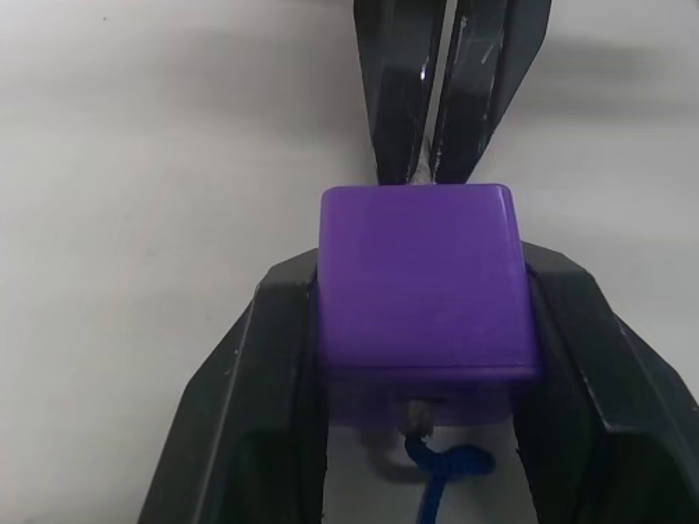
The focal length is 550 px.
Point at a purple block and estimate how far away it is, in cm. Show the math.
Location: (425, 315)
Edge pixels: (424, 185), (429, 400)
Size in the image = √((429 - 424)² + (400 - 185)²) = 215 px
Real size ≈ 3.0 cm
Depth = focal length · real size / size in the image = 550 · 3.0 / 215 = 7.7 cm
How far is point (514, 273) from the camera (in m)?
0.074
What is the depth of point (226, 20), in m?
0.136
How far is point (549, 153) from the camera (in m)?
0.116
